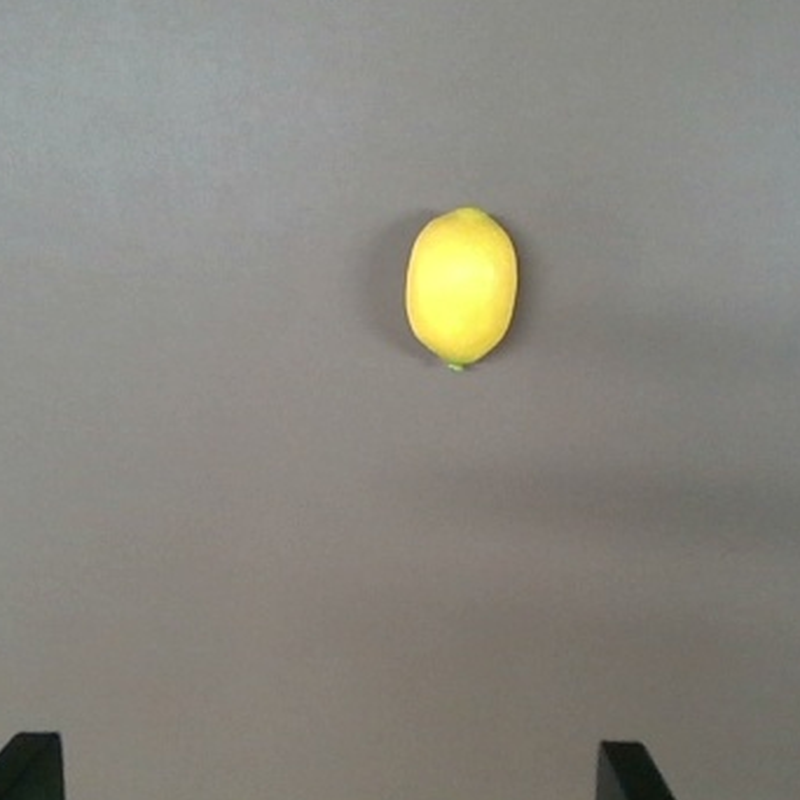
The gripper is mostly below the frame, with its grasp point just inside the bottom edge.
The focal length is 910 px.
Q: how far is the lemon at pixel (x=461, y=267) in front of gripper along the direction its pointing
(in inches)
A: 13.4 in
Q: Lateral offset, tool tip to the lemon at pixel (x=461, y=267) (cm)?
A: 4.9 cm to the right
